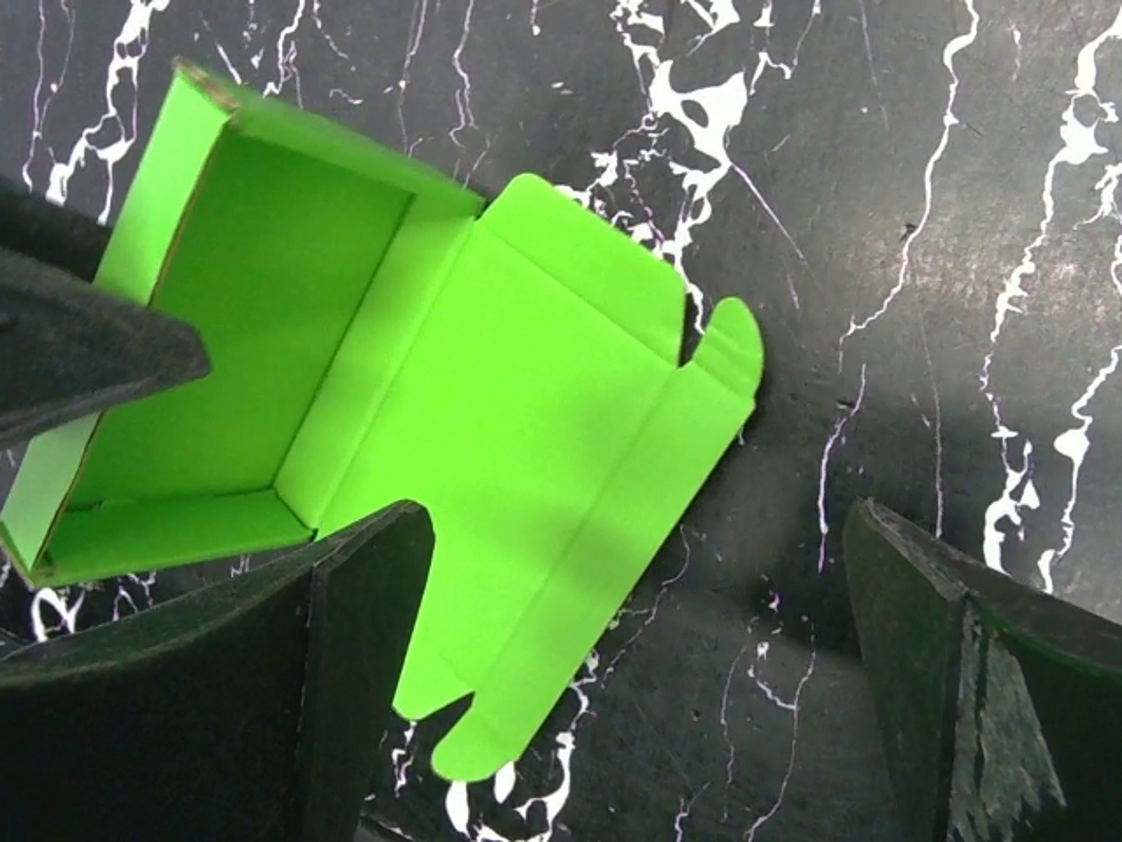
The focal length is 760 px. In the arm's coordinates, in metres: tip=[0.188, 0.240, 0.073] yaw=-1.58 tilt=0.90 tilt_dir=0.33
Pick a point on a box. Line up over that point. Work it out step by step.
Box: pixel (454, 386)
Where the gripper would land: (725, 485)
Error right in the image: about -0.083 m
Error up in the image: about 0.027 m
Image right, in the arm's axes = (cos(yaw), sin(yaw)) = (cos(-1.58), sin(-1.58)) = (-0.009, -1.000)
Image up, in the arm's axes = (-sin(yaw), cos(yaw)) = (1.000, -0.009)
Move = error right * image right + error up * image up = -0.083 * (-0.009, -1.000) + 0.027 * (1.000, -0.009) = (0.028, 0.083) m
Target = tip + move = (0.188, 0.240) + (0.028, 0.083) = (0.216, 0.323) m
Distance to move = sqrt(0.028^2 + 0.083^2) = 0.088 m
Lined up before the move (within 0.02 m)? 0.088 >= 0.02, so no
